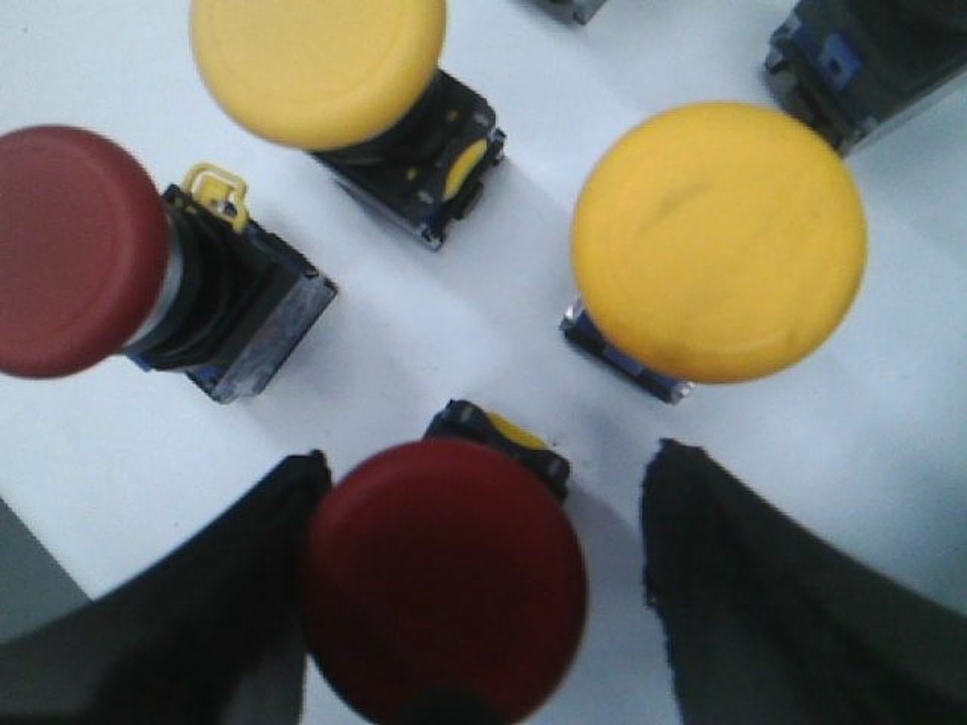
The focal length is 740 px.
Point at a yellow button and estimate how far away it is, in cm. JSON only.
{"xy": [719, 230], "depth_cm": 9.7}
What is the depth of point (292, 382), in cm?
18.0
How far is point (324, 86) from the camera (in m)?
0.105
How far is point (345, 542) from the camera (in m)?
0.096
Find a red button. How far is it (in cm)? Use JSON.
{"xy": [82, 210], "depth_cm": 10.8}
